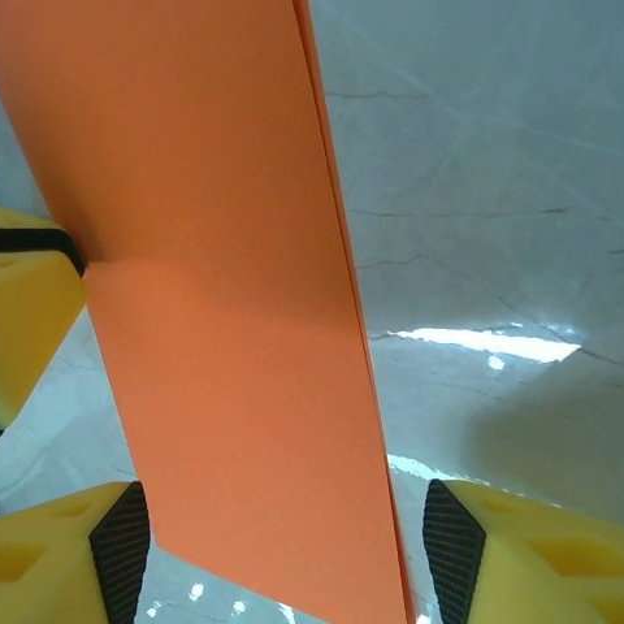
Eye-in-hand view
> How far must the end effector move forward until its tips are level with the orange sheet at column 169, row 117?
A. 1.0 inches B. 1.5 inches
B
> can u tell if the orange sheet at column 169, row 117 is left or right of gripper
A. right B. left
B
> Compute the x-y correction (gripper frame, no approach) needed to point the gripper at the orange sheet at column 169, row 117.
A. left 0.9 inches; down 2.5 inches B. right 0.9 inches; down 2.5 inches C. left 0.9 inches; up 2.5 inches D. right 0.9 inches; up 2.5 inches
C
